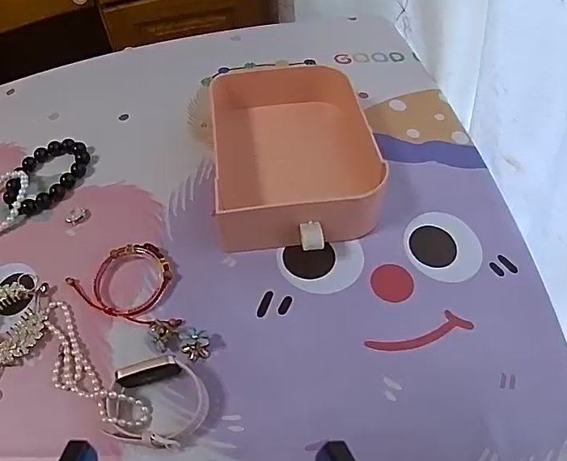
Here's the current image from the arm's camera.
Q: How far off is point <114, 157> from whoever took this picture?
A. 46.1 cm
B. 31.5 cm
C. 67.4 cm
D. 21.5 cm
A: A
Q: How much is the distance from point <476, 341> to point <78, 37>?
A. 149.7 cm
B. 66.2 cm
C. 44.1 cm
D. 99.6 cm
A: D
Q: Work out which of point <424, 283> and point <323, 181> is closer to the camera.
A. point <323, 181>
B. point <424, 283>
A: B
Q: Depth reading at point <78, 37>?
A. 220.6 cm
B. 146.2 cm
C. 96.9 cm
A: C
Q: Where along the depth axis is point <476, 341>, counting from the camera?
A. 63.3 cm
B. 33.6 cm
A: B
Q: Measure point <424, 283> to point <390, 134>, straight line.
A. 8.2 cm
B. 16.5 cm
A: B
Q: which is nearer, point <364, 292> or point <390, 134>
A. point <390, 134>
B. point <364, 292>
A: B
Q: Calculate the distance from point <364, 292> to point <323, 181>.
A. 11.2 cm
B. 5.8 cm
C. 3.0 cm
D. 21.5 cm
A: A
